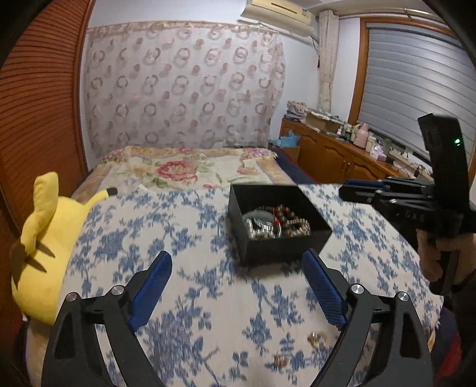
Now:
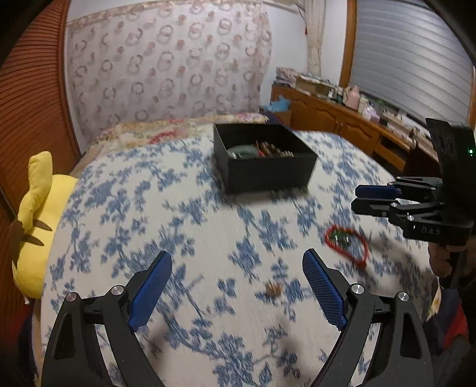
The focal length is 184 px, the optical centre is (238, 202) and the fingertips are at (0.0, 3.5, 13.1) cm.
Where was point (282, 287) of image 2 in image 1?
[288, 359]
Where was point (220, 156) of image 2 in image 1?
[235, 220]
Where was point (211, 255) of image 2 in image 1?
[226, 329]
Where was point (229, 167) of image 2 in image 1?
[247, 246]
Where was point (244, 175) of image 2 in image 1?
[261, 252]
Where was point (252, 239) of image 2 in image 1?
[264, 315]
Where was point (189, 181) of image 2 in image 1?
[204, 246]
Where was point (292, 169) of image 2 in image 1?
[307, 245]
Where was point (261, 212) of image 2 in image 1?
[274, 287]
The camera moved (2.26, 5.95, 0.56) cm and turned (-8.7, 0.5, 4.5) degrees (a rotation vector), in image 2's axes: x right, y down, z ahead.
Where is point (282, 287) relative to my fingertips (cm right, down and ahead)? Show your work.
Same point in image 1: (288, 359)
Lens distortion: too large to triangulate
Depth ~ 15.4 cm
Right of the camera ~ 4.2 cm
Down from the camera ~ 7.9 cm
From the fingertips = (right, down, depth) - fingertips = (4.2, 7.9, 15.4) - (0.0, 3.5, 13.1) = (4.2, 4.4, 2.3) cm
Between the fingers? no
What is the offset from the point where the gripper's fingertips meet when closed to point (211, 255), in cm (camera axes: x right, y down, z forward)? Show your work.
Same point in image 1: (226, 329)
Lens distortion: too large to triangulate
Depth ~ 17.6 cm
Right of the camera ~ -2.6 cm
Down from the camera ~ 5.3 cm
From the fingertips = (right, down, depth) - fingertips = (-2.6, 5.3, 17.6) - (0.0, 3.5, 13.1) = (-2.6, 1.8, 4.5) cm
Between the fingers? no
